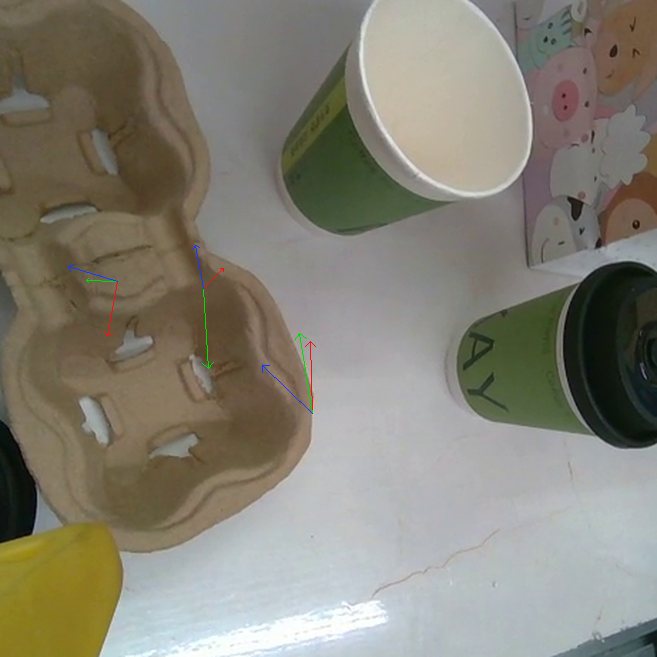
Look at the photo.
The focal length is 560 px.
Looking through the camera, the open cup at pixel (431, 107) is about 276 mm away.
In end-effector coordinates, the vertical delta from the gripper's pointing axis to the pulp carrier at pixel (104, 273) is 7 mm up.
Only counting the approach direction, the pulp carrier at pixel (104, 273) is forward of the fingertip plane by 122 mm.
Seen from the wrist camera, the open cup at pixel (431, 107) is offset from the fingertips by 18 mm to the right.
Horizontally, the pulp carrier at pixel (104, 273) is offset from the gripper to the left.
